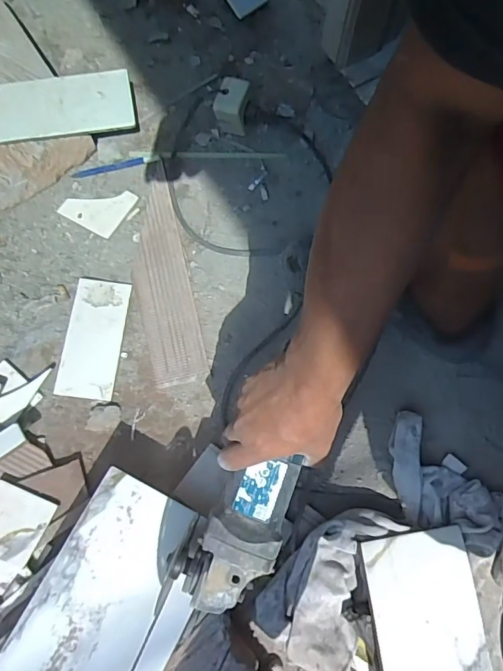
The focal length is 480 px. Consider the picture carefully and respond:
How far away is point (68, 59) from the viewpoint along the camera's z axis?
788 millimetres

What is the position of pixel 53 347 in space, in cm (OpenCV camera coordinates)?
(-26.9, 1.6, 65.1)

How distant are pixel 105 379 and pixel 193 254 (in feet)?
0.713

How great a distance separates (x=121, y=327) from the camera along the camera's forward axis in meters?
0.666

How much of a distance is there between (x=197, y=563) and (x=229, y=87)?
2.107 ft

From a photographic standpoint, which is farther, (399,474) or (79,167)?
(79,167)

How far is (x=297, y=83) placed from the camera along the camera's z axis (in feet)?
2.476

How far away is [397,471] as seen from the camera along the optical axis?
57.2 cm

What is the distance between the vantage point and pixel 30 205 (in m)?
0.713

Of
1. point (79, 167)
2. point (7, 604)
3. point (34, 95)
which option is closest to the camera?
point (7, 604)

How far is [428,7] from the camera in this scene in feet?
0.655

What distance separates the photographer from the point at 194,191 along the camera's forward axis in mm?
733

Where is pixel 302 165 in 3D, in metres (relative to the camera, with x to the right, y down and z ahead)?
(0.078, -0.261, 0.734)

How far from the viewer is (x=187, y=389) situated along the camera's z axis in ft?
2.099

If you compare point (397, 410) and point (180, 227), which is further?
point (180, 227)

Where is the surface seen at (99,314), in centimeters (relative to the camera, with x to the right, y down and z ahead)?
(-21.1, -2.9, 66.6)

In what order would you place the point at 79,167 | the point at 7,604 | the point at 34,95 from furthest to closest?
1. the point at 79,167
2. the point at 34,95
3. the point at 7,604

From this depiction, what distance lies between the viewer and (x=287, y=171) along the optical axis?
732mm

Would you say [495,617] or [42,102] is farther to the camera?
[42,102]

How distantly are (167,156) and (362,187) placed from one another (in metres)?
0.515

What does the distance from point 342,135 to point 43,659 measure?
75.5 cm

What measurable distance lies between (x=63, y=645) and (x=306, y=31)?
0.859m

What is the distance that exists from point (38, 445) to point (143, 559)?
207 millimetres
